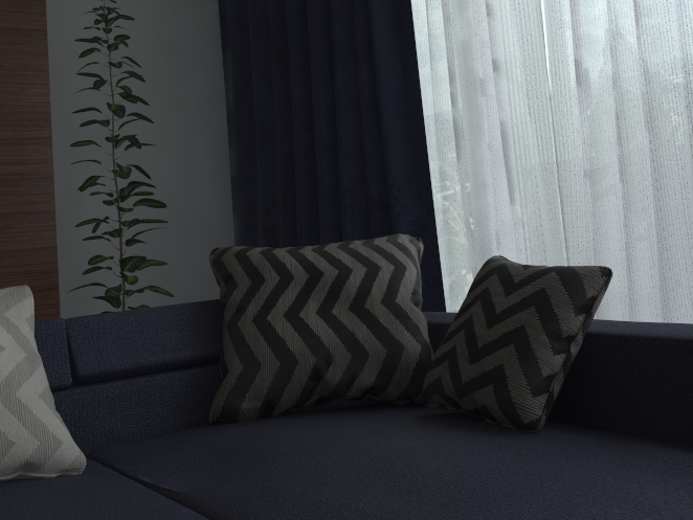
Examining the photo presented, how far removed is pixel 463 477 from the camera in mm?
1613

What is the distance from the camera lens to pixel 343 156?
3759 mm

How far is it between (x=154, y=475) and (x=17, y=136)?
5.34 ft

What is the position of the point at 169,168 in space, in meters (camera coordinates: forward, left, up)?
(4.55, 0.87, 0.45)

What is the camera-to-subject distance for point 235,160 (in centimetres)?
463

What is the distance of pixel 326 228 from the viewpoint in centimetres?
391

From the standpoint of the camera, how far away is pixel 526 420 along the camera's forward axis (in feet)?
6.25

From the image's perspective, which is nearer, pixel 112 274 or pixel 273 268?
pixel 273 268

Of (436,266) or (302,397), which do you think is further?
(436,266)

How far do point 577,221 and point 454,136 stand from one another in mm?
597

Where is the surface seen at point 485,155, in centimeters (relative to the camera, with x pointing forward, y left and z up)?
(325, -49, 37)

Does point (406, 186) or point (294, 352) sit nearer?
point (294, 352)

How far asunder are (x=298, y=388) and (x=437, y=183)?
4.49ft

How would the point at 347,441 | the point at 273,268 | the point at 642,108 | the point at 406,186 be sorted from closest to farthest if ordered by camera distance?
the point at 347,441 → the point at 273,268 → the point at 642,108 → the point at 406,186

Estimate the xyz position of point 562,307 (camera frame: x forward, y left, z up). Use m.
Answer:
(1.97, -0.46, -0.10)

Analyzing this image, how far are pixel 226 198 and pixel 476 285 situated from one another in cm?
267

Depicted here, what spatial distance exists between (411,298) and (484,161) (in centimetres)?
99

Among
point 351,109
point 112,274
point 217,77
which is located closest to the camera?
point 351,109

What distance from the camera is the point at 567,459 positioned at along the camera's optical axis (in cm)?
169

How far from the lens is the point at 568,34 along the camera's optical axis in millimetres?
2843

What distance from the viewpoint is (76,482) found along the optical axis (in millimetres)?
1910

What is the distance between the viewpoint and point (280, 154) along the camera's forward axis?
423cm

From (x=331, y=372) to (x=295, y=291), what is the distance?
0.24 meters
